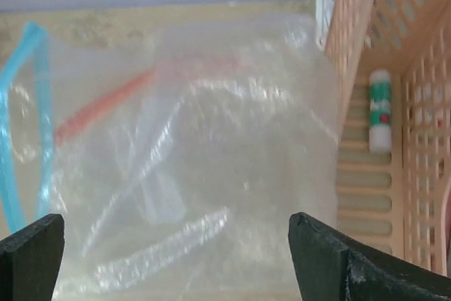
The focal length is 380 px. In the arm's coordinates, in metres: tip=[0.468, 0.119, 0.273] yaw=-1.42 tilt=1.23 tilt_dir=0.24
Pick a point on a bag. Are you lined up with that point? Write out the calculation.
Bag: at (175, 146)
Spot straight below the gripper: (239, 274)
Error right in the image ~ -0.048 m
Error up in the image ~ 0.115 m
Image right, in the arm's axes = (cos(yaw), sin(yaw)) = (cos(-1.42), sin(-1.42)) = (0.150, -0.989)
Image up, in the arm's axes = (-sin(yaw), cos(yaw)) = (0.989, 0.150)
Move = error right * image right + error up * image up = -0.048 * (0.150, -0.989) + 0.115 * (0.989, 0.150) = (0.107, 0.065) m
Target = tip + move = (0.468, 0.119) + (0.107, 0.065) = (0.575, 0.184) m
Length of the move = sqrt(0.107**2 + 0.065**2) = 0.125 m
Lined up (within 0.02 m)? 0.125 >= 0.02, so no
